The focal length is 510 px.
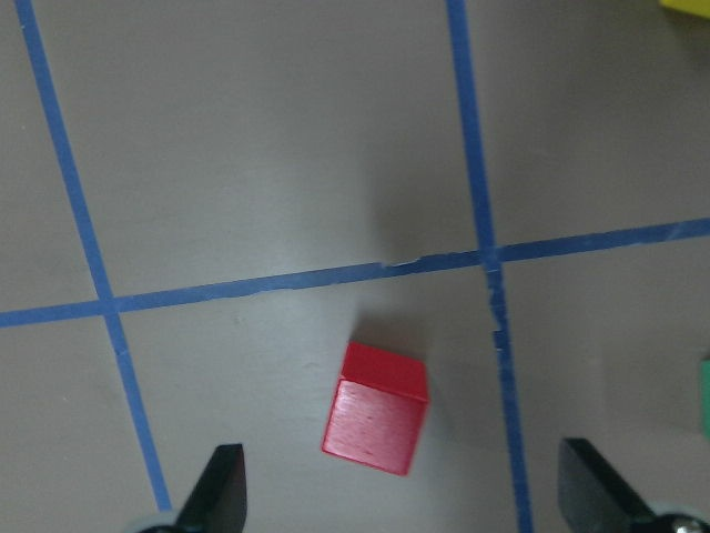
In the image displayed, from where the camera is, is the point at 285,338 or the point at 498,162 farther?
the point at 285,338

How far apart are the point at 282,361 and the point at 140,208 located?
0.12 meters

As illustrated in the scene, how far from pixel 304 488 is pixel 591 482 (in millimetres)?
226

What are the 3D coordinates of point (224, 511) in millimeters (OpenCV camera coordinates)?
(-32, 59, 124)

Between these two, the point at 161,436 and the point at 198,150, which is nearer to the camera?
the point at 198,150

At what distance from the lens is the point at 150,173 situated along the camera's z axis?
276 millimetres

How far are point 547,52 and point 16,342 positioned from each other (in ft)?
1.10

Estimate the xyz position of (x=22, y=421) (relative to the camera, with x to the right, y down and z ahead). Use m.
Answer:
(-0.208, 0.095, 0.318)

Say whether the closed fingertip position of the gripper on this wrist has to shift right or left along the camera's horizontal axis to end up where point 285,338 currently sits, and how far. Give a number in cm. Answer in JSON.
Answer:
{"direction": "left", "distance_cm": 5.4}

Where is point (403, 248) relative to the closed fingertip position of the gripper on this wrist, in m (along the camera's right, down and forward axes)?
(0.012, -0.068, 0.115)

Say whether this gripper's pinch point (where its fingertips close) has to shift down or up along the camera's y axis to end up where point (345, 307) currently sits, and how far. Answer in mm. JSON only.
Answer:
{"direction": "up", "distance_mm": 36}

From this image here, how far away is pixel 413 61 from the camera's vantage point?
0.833 feet

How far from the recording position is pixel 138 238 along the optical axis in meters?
0.28

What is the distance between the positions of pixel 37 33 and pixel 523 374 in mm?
315

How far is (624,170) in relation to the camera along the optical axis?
25.8 cm

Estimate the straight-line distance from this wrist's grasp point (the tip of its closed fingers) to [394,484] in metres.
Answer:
0.17

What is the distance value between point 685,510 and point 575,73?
0.834ft

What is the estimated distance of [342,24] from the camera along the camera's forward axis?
0.828ft

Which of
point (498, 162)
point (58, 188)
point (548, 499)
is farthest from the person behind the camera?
point (548, 499)

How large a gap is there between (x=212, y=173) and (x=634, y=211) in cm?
22.0

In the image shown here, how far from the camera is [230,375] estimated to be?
300 mm

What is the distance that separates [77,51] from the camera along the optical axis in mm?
265

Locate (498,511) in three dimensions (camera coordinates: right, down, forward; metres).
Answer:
(0.084, 0.146, 0.309)

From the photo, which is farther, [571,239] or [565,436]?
[565,436]

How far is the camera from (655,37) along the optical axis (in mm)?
244

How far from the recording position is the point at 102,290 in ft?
0.96

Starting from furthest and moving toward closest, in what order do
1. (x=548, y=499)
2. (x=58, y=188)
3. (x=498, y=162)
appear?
(x=548, y=499) → (x=58, y=188) → (x=498, y=162)
